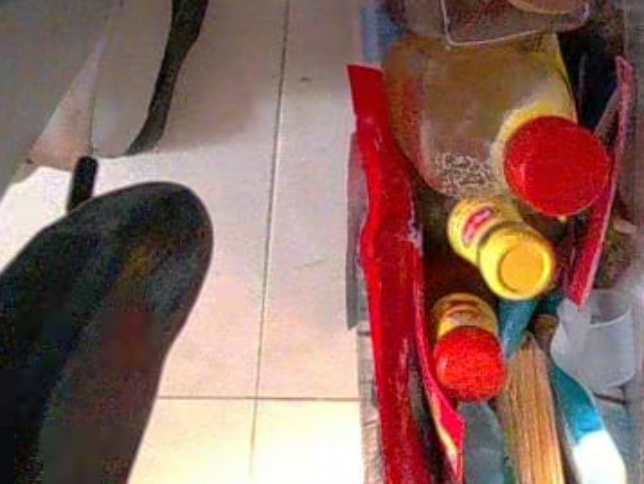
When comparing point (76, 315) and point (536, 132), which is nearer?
point (76, 315)

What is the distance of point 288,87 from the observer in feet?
2.112

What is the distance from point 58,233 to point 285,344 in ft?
2.244

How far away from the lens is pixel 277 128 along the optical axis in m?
0.656

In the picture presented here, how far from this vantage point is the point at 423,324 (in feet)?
1.216

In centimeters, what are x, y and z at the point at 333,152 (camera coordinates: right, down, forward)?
(1.1, -8.3, 66.7)

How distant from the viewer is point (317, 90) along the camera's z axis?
2.119 ft

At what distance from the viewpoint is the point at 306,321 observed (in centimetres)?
74.6

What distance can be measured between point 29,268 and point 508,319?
0.328 metres

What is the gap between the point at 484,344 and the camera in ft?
1.150

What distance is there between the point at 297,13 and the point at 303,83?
0.062 metres

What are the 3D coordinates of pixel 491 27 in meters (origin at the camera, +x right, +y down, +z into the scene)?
(0.067, -0.084, 0.277)

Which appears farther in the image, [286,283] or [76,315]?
[286,283]

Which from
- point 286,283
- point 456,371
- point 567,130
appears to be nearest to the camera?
point 567,130

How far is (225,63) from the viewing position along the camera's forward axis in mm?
629

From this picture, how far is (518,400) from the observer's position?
0.389 m

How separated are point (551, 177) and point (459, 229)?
88 mm

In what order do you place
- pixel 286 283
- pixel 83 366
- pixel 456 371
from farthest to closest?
1. pixel 286 283
2. pixel 456 371
3. pixel 83 366

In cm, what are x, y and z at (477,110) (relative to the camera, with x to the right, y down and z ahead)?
(6.5, -5.5, 29.9)

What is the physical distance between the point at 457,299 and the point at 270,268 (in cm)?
36.5

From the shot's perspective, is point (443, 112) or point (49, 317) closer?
point (49, 317)

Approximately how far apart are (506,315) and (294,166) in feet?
1.106

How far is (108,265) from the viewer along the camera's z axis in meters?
0.074
